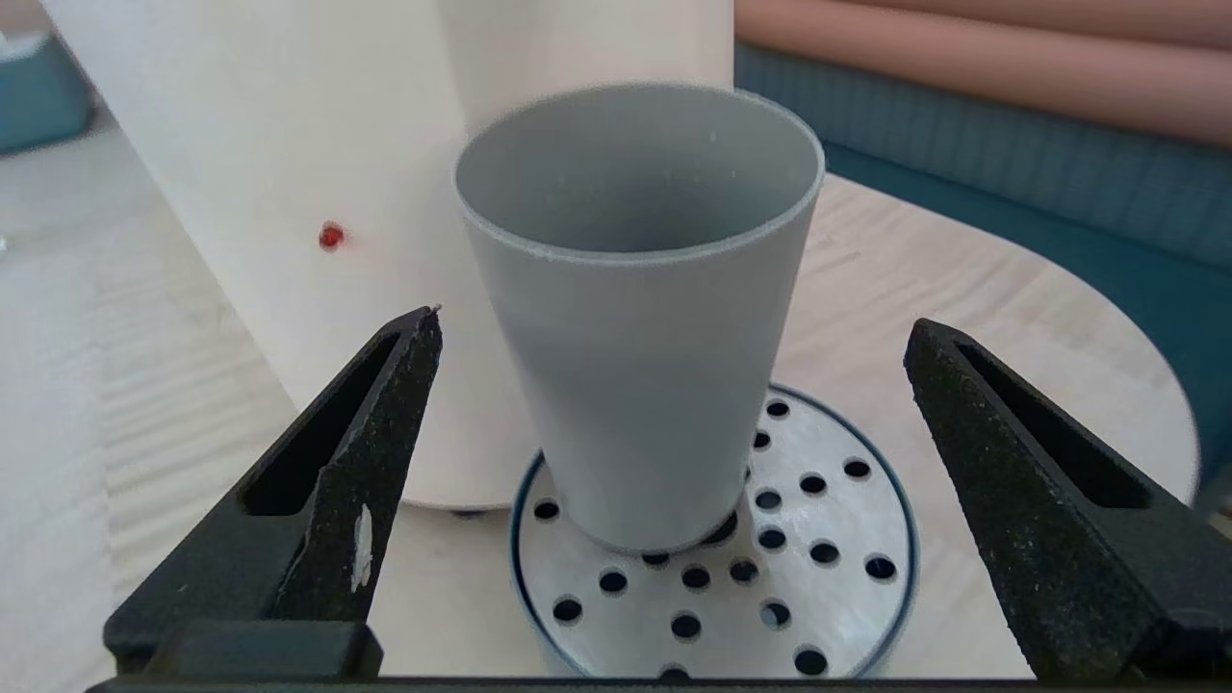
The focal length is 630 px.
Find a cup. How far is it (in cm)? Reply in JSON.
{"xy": [639, 186], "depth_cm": 16.8}
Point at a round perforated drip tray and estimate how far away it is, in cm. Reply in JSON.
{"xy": [776, 603], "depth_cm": 17.8}
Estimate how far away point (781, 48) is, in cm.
118.6
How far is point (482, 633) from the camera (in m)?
0.22
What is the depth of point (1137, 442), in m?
0.26
